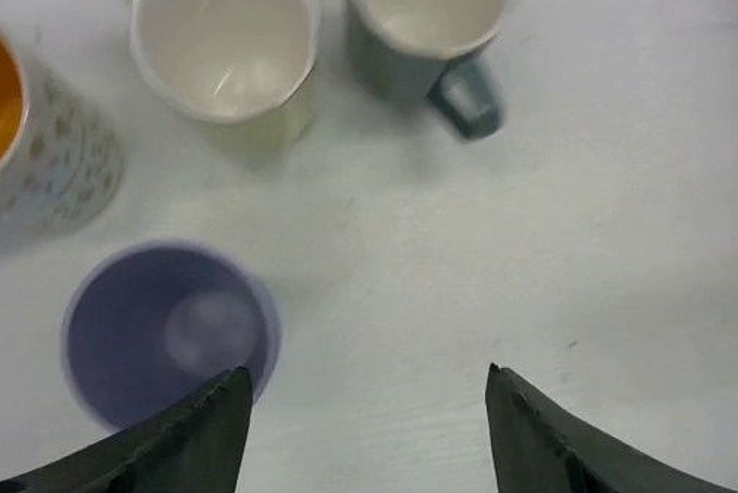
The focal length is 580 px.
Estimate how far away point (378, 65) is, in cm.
29.3
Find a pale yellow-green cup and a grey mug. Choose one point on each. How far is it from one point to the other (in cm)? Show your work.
Pale yellow-green cup: pixel (225, 27), depth ≈ 26.2 cm
Grey mug: pixel (424, 8), depth ≈ 26.9 cm
Gap across the image ≈ 9.2 cm
Depth gap = 26.9 - 26.2 = 0.7 cm
Straight-line distance = √(gap across the image² + depth gap²) = √(9.2² + 0.7²) = 9.2 cm
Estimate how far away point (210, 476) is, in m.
0.118
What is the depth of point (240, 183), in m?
0.365
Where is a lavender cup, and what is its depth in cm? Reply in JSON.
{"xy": [166, 317], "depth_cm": 34.5}
